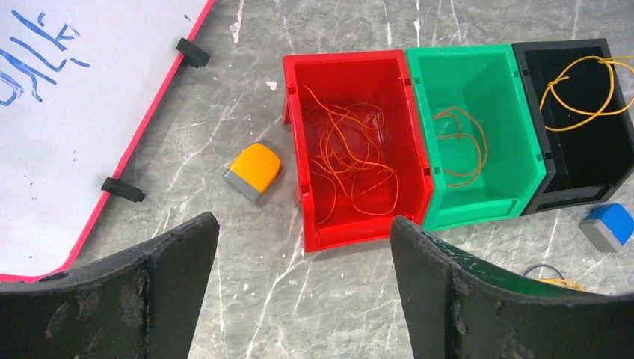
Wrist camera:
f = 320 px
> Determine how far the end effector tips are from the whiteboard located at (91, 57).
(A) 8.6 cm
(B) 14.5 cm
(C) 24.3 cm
(C) 24.3 cm
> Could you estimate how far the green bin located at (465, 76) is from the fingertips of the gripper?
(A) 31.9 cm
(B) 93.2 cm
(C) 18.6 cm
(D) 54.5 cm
(A) 31.9 cm
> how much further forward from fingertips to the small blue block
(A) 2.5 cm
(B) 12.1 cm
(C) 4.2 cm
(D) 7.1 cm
(B) 12.1 cm
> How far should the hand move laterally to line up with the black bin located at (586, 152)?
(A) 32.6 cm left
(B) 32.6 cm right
(B) 32.6 cm right
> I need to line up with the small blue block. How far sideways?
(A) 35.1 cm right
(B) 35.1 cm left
(A) 35.1 cm right
